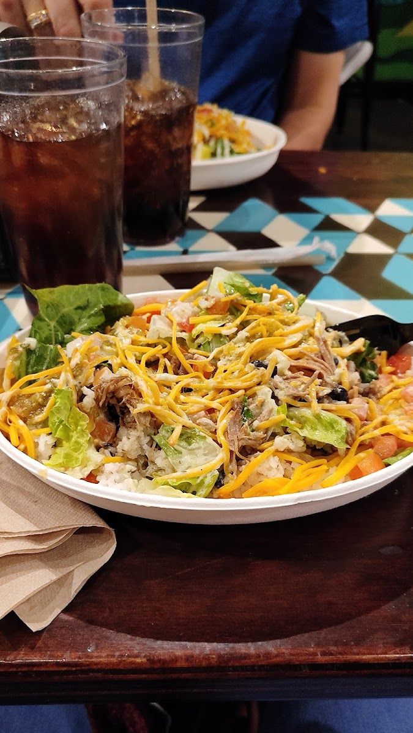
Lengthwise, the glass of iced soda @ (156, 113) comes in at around 18 cm.
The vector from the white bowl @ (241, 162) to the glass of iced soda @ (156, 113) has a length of 13 cm.
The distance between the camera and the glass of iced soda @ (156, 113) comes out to 61 cm.
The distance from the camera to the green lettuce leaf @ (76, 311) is 51 cm.
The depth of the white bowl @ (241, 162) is 72 cm.
